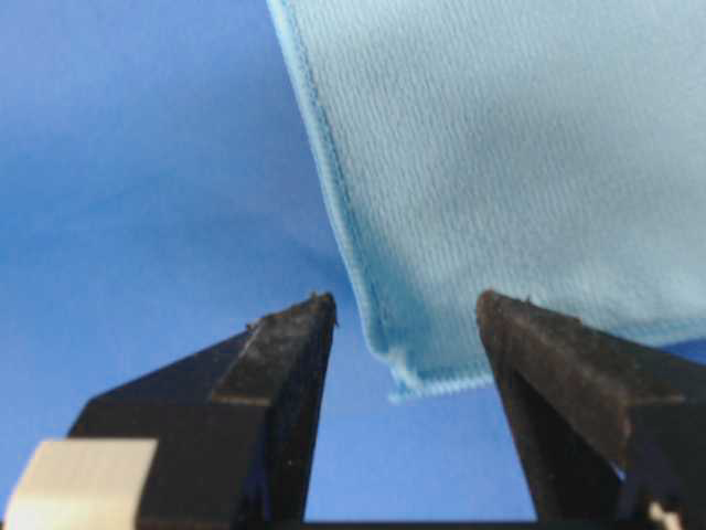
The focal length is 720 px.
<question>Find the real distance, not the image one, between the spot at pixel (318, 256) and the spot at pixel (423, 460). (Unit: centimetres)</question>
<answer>6.7</answer>
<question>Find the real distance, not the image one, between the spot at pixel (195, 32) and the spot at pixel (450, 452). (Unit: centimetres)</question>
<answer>14.8</answer>
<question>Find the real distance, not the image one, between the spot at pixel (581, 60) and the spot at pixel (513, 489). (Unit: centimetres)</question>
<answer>11.7</answer>
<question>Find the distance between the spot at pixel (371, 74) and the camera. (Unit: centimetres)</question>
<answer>20.4</answer>
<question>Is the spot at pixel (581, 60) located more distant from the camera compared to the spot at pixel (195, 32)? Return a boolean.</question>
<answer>False</answer>
